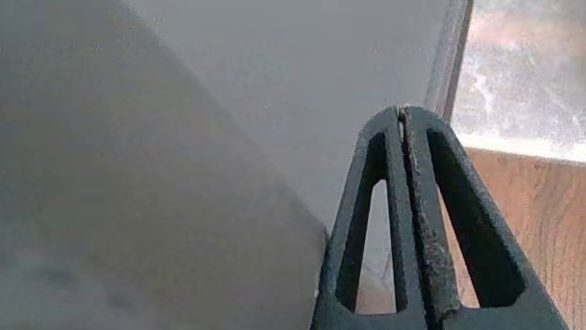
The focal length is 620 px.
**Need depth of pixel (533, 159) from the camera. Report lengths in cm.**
approx. 82.3 centimetres

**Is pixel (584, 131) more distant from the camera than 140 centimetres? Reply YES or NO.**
NO

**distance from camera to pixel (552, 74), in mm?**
approx. 873 millimetres

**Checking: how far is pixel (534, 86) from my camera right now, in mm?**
approx. 870 millimetres

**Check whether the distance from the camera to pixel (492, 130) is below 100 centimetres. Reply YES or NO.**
YES

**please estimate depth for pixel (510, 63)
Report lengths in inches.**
approx. 35.2 inches

